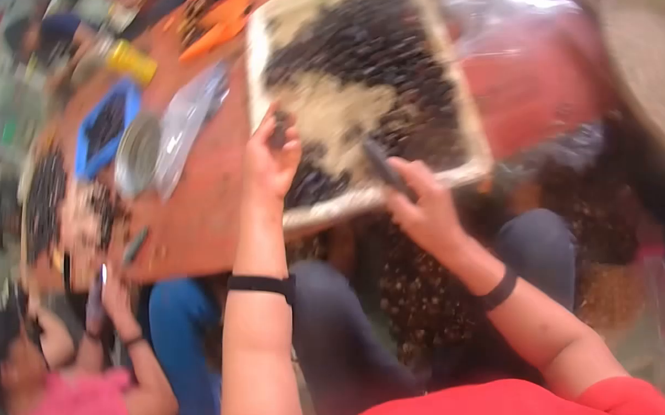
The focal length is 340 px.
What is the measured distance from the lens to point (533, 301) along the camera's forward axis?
0.343 m

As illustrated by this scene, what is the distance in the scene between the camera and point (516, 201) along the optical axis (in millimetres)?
861

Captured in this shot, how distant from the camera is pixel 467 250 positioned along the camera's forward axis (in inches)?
14.96

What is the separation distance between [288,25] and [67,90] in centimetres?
137.5

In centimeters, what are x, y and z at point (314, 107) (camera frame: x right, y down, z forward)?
(-4.0, -20.8, 68.4)

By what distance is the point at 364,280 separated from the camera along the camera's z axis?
3.416 ft

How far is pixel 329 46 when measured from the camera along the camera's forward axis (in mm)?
671

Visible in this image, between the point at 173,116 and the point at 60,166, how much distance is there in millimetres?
894

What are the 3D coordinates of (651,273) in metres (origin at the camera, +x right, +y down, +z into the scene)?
(0.662, 0.168, 0.465)

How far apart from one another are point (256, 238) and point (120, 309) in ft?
1.887

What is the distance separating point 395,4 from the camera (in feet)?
2.047

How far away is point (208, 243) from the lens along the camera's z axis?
72.4cm

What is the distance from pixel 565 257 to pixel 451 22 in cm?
48.3

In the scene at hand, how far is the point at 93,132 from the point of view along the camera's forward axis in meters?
0.995

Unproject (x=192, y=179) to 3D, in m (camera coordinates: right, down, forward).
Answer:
(-0.351, -0.064, 0.795)

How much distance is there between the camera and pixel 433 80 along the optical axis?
579 mm

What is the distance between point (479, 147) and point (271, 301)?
1.366ft
